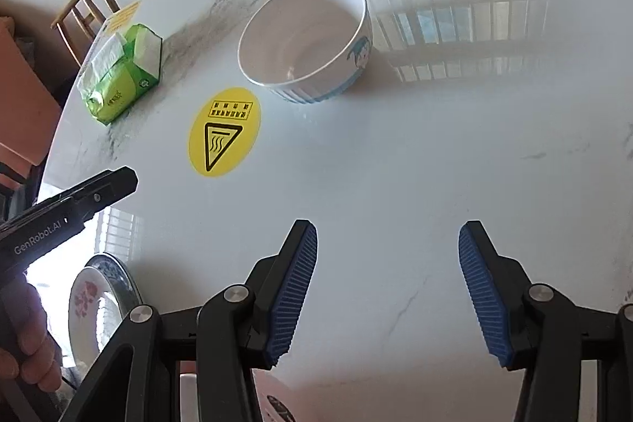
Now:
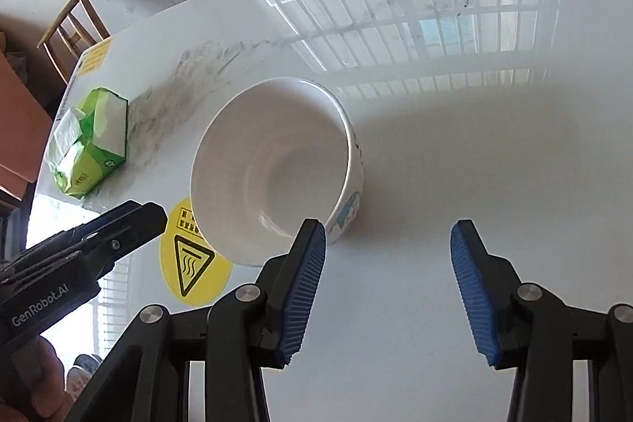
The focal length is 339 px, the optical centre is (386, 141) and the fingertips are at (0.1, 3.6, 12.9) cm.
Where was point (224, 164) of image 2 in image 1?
[264, 43]
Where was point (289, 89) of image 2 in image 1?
out of view
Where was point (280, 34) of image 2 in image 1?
out of view
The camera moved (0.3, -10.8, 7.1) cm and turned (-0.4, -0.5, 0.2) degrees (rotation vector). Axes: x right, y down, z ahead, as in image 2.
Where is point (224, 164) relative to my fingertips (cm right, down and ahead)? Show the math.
Same point in image 1: (264, 43)
Lens distortion: too large to triangulate
Depth ≈ 21.4 cm
Right of the camera ≈ -11.1 cm
Down from the camera ≈ 1.6 cm
From the fingertips = (right, down, depth) − fingertips = (-11.1, 1.6, 21.4) − (0.1, 3.6, 12.9) = (-11.2, -2.0, 8.5) cm
Is that point where the fingertips would close? no
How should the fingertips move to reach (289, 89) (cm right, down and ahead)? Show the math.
Same point in image 1: out of view, so can't triangulate
Depth ≈ 20.6 cm
Right of the camera ≈ -6.2 cm
Down from the camera ≈ -3.3 cm
From the fingertips = (right, down, depth) − fingertips = (-6.2, -3.3, 20.6) − (0.1, 3.6, 12.9) = (-6.3, -6.9, 7.7) cm
Is that point where the fingertips would close? no
